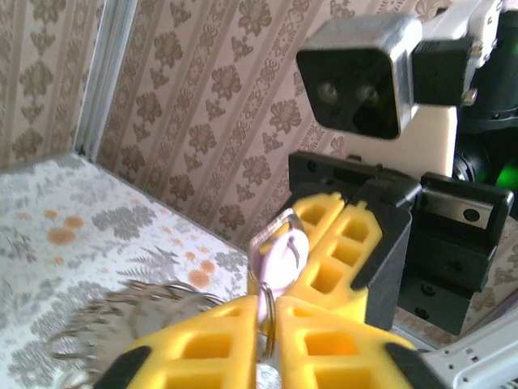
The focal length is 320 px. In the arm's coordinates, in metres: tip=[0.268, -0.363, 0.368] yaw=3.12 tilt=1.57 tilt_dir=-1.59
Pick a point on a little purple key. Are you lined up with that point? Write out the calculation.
Little purple key: pixel (285, 261)
Going straight down, the gripper lands: below the picture
Offset right in the picture ~ 0.004 m
Offset up in the picture ~ 0.018 m
Picture right, in the arm's axes = (cos(yaw), sin(yaw)) = (cos(3.12), sin(3.12)) = (-1.000, 0.022)
Picture up, in the arm's axes = (-sin(yaw), cos(yaw)) = (-0.022, -1.000)
Move = offset right * picture right + offset up * picture up = 0.004 * (-1.000, 0.022) + 0.018 * (-0.022, -1.000) = (-0.004, -0.018) m
Target = tip + move = (0.268, -0.363) + (-0.004, -0.018) = (0.264, -0.381) m
Distance to move = sqrt((-0.004)**2 + (-0.018)**2) = 0.018 m
Lined up (within 0.02 m)? 0.018 < 0.02, so yes
